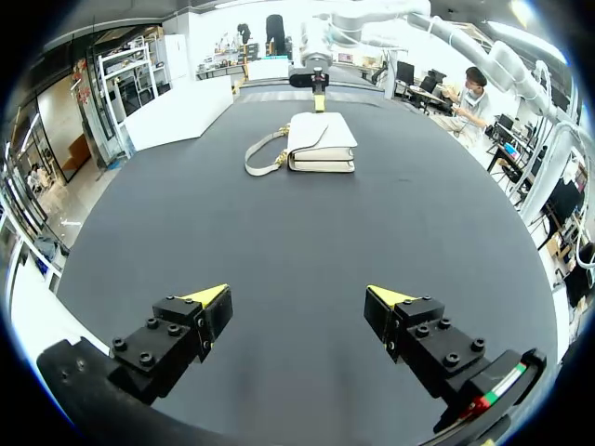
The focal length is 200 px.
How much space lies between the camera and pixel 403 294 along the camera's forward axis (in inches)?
8.96

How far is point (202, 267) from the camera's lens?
25.5 centimetres

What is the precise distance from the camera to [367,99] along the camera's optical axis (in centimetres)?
83.8

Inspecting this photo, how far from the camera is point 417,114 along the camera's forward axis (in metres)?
0.765

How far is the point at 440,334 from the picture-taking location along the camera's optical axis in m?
0.049

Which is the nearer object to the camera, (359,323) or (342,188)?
(359,323)

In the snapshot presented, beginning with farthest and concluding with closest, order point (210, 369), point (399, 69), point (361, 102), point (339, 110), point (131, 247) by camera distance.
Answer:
point (399, 69)
point (361, 102)
point (339, 110)
point (131, 247)
point (210, 369)

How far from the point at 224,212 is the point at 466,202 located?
541mm

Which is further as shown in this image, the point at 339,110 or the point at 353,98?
the point at 353,98

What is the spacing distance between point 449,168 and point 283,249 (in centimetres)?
53.5

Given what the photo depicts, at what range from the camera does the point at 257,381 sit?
0.529 feet

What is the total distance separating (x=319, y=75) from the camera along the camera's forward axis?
0.415 metres

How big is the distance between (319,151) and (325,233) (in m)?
0.170

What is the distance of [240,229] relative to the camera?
0.981 ft

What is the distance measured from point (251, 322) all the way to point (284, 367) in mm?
67

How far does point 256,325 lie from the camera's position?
20.7 centimetres

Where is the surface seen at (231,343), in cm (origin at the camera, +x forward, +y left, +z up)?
(19.0, 7.8, -14.3)

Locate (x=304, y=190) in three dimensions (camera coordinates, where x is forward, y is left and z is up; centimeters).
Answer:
(35.9, -1.3, 5.8)

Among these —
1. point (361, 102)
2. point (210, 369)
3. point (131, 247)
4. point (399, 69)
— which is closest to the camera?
point (210, 369)

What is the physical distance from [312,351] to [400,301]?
0.512 ft

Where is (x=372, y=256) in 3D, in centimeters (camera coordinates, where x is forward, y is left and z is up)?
(26.7, -10.9, -5.1)

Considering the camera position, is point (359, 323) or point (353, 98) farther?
point (353, 98)

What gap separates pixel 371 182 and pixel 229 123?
1.723 feet
